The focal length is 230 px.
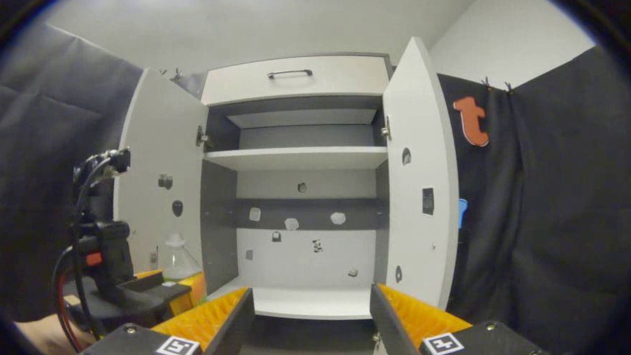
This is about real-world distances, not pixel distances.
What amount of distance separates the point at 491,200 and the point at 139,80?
1.262m

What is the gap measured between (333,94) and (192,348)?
58.7 cm

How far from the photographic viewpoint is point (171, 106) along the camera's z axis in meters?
0.382

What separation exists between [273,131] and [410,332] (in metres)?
0.821

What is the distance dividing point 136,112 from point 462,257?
1.180 m

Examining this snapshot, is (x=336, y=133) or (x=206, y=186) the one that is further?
(x=336, y=133)

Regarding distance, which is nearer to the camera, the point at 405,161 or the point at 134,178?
the point at 134,178

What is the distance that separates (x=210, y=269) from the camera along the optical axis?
1.824 feet

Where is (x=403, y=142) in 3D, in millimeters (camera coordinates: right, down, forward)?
(163, -75, 397)

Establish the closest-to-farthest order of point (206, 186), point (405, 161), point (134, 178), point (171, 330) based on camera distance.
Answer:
1. point (171, 330)
2. point (134, 178)
3. point (405, 161)
4. point (206, 186)

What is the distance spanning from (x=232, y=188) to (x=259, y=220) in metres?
0.162

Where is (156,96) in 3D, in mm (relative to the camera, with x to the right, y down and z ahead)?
(-294, -180, 325)

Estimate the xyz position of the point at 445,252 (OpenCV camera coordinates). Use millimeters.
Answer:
(156, 98, 226)

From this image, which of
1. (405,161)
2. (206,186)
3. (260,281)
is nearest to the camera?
(405,161)

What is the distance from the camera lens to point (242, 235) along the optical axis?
0.785 meters

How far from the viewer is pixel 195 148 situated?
49.6cm

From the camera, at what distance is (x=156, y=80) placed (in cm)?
31.8

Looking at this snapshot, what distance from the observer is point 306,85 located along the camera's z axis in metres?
0.545

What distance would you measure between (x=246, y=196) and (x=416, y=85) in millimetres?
688

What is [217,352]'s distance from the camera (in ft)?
0.202

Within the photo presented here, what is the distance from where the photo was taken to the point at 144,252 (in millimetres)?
290

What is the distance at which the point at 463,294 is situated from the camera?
75.7cm

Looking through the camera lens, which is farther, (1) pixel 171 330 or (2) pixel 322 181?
(2) pixel 322 181
